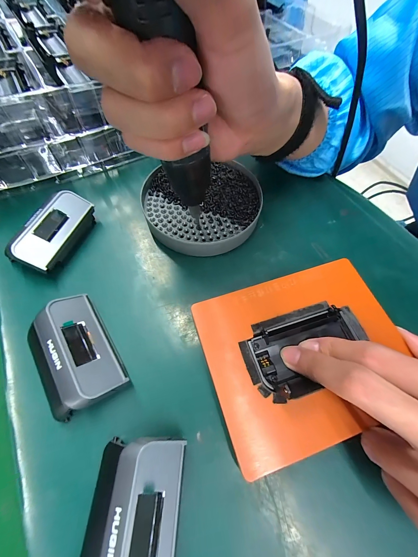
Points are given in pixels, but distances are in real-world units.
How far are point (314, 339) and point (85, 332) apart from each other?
0.16 m

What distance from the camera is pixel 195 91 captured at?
10.7cm

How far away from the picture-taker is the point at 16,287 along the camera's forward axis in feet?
0.62

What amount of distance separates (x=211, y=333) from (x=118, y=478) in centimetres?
9.3

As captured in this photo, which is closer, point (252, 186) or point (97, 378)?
point (97, 378)

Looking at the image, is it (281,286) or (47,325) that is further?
(281,286)

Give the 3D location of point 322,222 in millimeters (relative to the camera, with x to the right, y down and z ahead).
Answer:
(116, -57, 235)

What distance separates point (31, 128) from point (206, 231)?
18.8 cm

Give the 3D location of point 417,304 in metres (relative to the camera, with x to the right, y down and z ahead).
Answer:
(0.179, 0.022, 0.198)

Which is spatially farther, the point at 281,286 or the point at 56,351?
the point at 281,286

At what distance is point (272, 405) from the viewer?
0.14 meters

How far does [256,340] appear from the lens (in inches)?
6.46

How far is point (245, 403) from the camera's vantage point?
145mm

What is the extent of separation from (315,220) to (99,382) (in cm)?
23.4

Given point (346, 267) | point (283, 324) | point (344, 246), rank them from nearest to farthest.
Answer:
1. point (283, 324)
2. point (346, 267)
3. point (344, 246)

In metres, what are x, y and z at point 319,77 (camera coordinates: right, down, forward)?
(0.106, -0.191, 0.219)

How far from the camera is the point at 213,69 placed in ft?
0.33

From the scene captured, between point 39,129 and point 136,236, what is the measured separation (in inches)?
5.27

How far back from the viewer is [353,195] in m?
0.25

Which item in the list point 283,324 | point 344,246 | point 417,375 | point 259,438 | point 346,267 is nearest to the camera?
point 417,375

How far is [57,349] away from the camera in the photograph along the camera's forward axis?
146 mm

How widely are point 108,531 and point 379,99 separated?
381mm

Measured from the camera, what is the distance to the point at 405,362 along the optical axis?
0.12 metres
